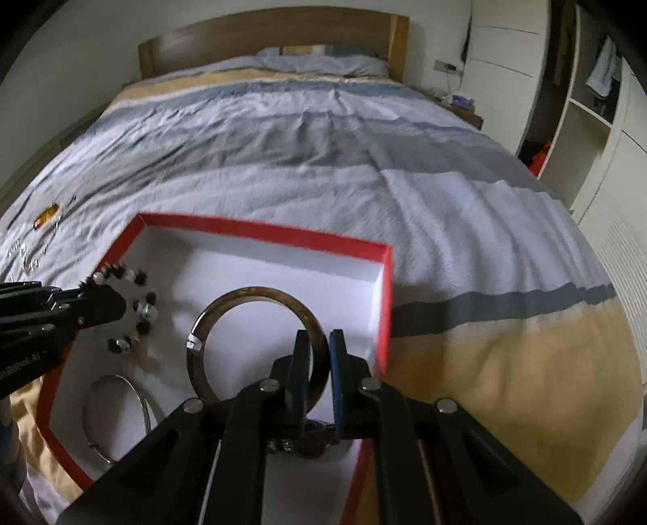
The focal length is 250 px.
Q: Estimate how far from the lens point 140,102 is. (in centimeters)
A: Roughly 78.8 centimeters.
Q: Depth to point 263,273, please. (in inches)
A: Maybe 6.9 inches.
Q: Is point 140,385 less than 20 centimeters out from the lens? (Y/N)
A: Y.
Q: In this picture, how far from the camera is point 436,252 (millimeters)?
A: About 185 millimeters from the camera.
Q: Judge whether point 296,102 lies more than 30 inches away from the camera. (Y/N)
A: N.
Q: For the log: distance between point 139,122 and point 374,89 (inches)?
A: Approximately 32.5 inches.
